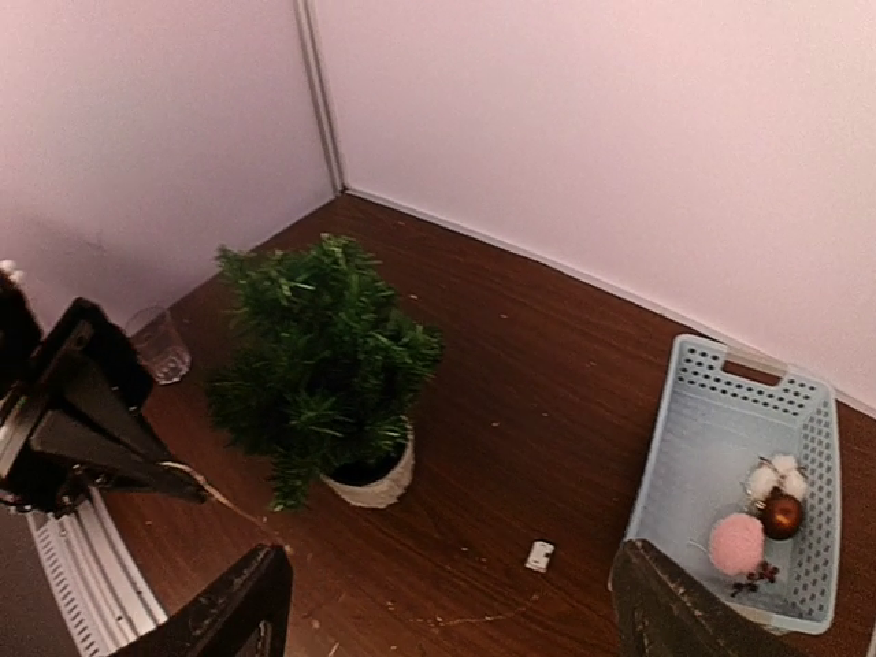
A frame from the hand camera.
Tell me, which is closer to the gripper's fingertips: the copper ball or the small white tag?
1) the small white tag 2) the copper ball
1
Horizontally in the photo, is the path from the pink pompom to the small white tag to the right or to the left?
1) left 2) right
1
